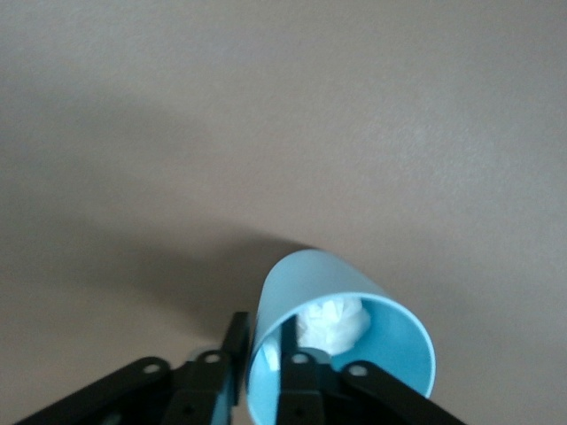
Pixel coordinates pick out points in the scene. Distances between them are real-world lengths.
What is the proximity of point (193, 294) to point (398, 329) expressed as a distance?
0.381 ft

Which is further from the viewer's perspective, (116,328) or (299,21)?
(116,328)

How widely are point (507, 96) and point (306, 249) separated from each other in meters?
0.143

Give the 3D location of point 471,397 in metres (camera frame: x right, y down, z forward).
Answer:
(0.129, 0.127, 0.237)

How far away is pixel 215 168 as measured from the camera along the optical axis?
189 mm

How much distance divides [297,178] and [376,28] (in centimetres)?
8.9

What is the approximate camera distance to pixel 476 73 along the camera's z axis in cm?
18.8

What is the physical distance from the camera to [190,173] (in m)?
0.188

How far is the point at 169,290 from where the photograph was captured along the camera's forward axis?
0.664 ft

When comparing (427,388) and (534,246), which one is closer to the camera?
(427,388)

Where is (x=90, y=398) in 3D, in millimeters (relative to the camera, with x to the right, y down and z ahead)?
(-56, 52, 97)

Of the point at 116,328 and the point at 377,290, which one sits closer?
the point at 377,290

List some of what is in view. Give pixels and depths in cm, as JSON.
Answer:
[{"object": "white crumpled stuff", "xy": [332, 320], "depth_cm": 18.2}]

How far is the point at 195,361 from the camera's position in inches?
4.67

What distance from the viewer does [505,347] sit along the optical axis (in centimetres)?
23.0

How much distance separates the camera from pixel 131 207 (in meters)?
0.190

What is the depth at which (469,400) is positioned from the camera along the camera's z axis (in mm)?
238

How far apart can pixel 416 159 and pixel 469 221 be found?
52mm
